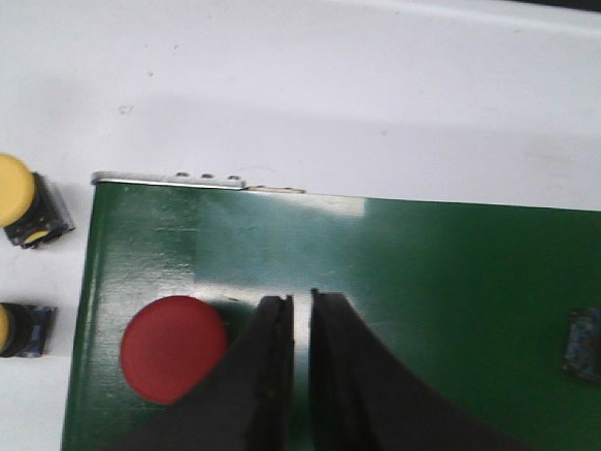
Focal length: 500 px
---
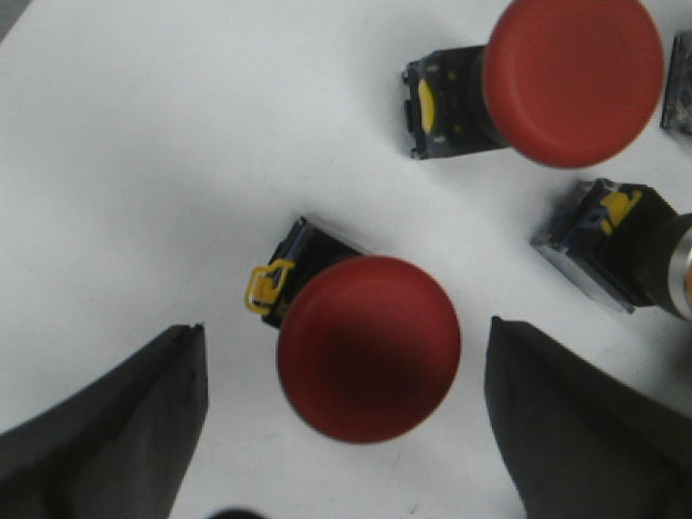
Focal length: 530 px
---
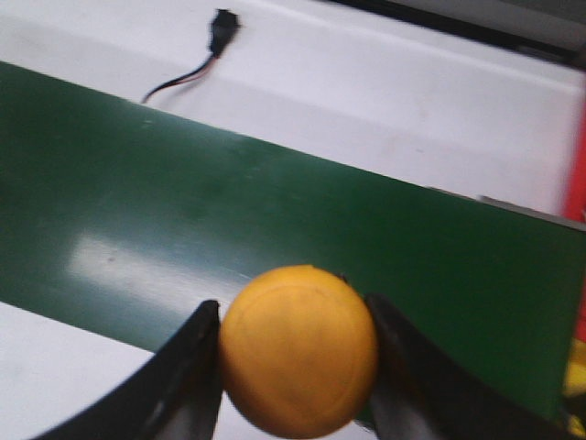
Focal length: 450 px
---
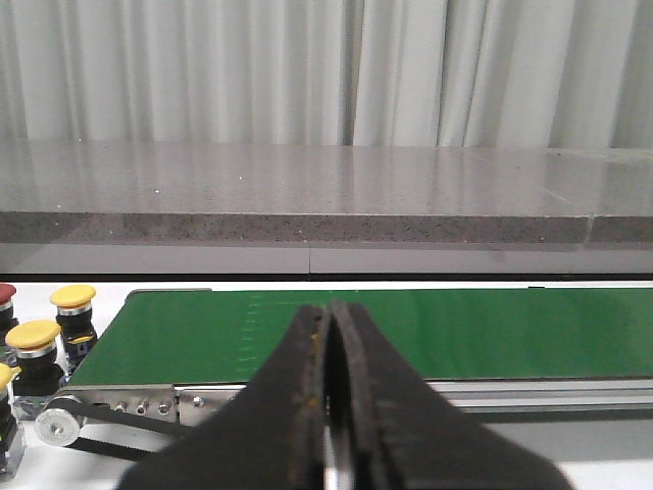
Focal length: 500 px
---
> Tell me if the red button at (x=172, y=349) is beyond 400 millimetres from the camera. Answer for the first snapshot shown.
No.
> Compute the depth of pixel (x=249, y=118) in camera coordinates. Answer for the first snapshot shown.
345 millimetres.
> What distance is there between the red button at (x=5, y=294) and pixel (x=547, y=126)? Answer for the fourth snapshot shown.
1197 millimetres.
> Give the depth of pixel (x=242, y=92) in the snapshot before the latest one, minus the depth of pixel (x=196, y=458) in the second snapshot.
209 millimetres.
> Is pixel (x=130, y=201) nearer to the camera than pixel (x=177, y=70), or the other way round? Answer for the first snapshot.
Pixel (x=130, y=201).
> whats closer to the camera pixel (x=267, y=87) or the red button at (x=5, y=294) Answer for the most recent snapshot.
The red button at (x=5, y=294).
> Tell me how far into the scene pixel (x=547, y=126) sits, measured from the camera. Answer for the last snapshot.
1254 millimetres.
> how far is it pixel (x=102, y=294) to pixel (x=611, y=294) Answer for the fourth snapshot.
577 millimetres.
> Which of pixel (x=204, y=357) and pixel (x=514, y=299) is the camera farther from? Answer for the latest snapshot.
Pixel (x=514, y=299).
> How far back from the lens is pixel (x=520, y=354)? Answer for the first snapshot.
271 millimetres.
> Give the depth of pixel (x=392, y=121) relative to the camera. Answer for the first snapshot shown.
358 millimetres.
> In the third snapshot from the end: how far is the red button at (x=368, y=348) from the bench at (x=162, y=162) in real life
100 millimetres.
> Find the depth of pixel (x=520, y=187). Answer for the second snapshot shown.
188 millimetres.
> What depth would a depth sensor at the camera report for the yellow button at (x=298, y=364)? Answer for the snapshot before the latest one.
95 millimetres.
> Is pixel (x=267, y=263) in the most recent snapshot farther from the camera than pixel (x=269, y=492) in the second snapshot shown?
Yes.
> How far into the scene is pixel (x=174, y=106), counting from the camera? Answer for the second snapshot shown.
168 millimetres.
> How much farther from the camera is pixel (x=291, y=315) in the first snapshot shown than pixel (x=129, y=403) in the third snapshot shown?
41 millimetres.
